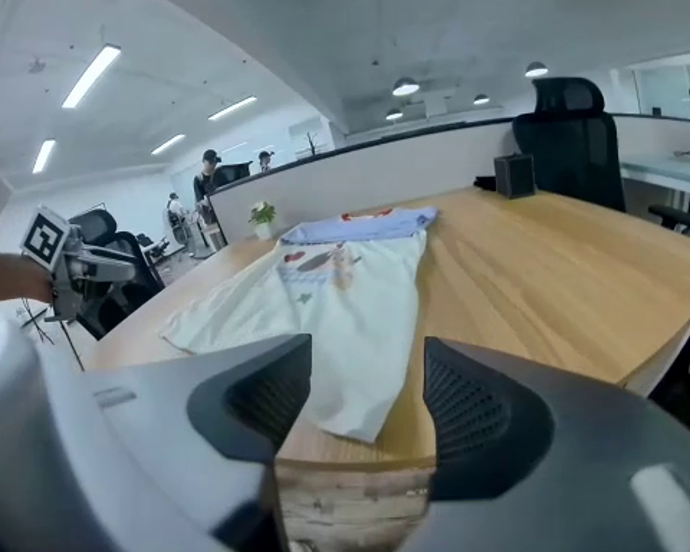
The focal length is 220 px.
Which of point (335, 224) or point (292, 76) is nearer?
point (335, 224)

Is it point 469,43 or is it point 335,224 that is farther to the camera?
point 469,43

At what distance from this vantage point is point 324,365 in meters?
0.21

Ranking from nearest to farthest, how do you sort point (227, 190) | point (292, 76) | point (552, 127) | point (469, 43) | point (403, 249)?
point (403, 249) < point (552, 127) < point (227, 190) < point (292, 76) < point (469, 43)

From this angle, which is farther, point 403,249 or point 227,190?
point 227,190

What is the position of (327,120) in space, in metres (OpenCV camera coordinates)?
(-0.514, -3.674, 4.365)

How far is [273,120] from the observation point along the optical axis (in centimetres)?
443.1

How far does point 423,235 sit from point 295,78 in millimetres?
2785

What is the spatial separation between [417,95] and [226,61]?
5.08 metres

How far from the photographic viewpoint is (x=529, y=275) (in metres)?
0.23

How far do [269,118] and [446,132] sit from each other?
5515mm

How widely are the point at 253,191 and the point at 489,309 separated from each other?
0.92 meters

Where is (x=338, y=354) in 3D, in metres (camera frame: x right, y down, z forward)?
(-0.007, 0.080, 0.223)

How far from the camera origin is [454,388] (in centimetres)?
7.3

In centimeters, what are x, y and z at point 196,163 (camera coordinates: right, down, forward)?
(-421.9, -290.4, 494.7)

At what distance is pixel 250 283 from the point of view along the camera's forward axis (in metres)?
0.44

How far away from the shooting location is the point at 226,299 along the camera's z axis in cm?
39.4

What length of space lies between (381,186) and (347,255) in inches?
18.44

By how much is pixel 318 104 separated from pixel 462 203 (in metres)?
3.81

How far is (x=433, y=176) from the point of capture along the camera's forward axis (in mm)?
733

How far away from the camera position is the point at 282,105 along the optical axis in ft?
13.86

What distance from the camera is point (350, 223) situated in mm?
664

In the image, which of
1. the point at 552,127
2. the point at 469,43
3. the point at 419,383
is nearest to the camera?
the point at 419,383
